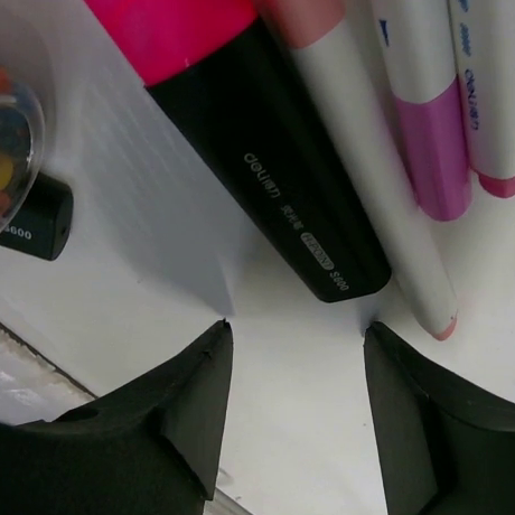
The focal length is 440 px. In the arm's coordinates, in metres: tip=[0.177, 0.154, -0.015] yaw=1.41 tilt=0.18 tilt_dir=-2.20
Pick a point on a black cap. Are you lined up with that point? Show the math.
Black cap: at (275, 207)
Going straight down, the gripper lands at: (298, 325)
Offset right in the picture ≈ -0.003 m
Offset up in the picture ≈ 0.058 m
Picture right, in the arm's axes = (cos(yaw), sin(yaw)) = (cos(1.41), sin(1.41)) = (0.160, 0.987)
Picture up, in the arm's axes = (-sin(yaw), cos(yaw)) = (-0.987, 0.160)
Move = offset right * picture right + offset up * picture up = -0.003 * (0.160, 0.987) + 0.058 * (-0.987, 0.160) = (-0.058, 0.006) m
Target = tip + move = (0.177, 0.154) + (-0.058, 0.006) = (0.119, 0.160) m
Length of the move = sqrt((-0.058)^2 + 0.006^2) = 0.058 m
Lined up (within 0.02 m)? 0.058 >= 0.02, so no
